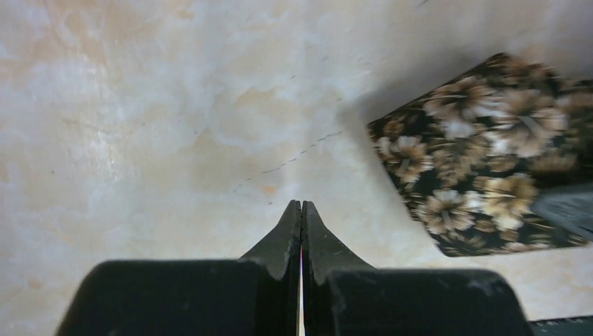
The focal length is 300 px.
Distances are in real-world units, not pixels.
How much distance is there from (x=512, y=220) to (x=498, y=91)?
0.063 meters

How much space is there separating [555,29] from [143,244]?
0.857ft

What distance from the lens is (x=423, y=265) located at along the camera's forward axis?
21.3 centimetres

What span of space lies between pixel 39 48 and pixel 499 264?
30.7 cm

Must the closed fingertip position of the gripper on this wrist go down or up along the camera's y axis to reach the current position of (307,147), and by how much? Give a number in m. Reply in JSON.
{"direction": "up", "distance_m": 0.031}

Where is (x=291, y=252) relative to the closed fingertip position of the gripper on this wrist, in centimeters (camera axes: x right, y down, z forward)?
(-0.3, 0.5, -6.2)

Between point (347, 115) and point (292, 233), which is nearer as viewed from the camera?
point (292, 233)

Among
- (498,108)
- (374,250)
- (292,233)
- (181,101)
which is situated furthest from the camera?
(374,250)

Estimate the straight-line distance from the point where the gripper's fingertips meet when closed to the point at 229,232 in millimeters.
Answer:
55

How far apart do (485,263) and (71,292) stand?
0.277 meters

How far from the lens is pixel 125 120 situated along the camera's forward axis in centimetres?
14.7

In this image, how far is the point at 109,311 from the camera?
0.104 ft

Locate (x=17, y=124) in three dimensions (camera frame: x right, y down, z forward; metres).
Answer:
(-0.133, -0.020, 0.140)

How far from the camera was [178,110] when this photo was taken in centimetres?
14.9

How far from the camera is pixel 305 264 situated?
0.080 m

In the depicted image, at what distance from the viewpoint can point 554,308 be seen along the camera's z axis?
10.05 inches

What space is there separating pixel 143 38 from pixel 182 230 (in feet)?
0.334

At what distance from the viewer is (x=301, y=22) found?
14.4 centimetres

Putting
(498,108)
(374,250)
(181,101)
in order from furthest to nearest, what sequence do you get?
(374,250) → (181,101) → (498,108)

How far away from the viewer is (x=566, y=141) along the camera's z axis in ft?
0.403

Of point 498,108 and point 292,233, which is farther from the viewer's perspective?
point 498,108

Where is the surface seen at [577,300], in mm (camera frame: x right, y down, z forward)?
(236, 113, 256)

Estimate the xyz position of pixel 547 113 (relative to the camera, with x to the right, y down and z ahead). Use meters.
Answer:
(0.102, -0.023, 0.123)

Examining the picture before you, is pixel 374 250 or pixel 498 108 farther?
pixel 374 250

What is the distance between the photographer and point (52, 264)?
0.168 metres

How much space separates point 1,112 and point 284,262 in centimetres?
15.4

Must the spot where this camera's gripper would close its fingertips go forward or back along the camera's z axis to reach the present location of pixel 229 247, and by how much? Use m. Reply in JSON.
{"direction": "forward", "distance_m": 0.033}
